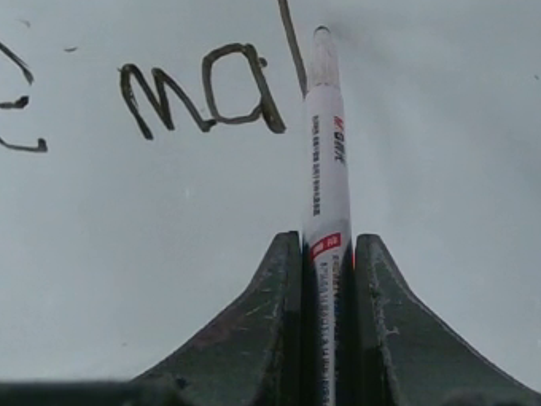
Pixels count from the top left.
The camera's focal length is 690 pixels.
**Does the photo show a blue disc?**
no

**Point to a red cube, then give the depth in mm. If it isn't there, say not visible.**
not visible

**Range to the marker @ (325, 150)? (Unit: mm) Leave out the unit. If it isn't there, say not visible.**
144

